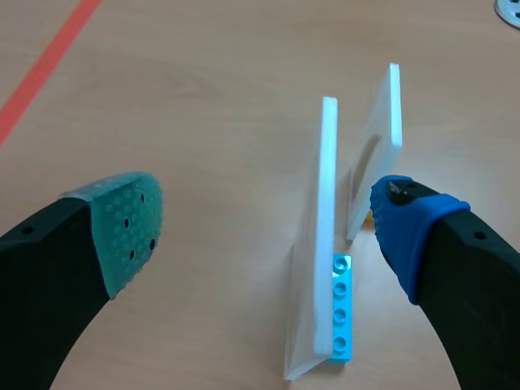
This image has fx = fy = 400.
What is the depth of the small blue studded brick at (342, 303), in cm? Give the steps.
True span ≈ 6.7 cm
Edges: (340, 360), (344, 255)
Span in pixels = √((344 - 340)² + (360 - 255)²) = 105 px
Distance = focal length · true span / span in pixels = 400 · 6.7 / 105 = 25.5 cm
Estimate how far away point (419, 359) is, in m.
0.26
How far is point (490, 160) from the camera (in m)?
0.35
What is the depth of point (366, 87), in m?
0.39
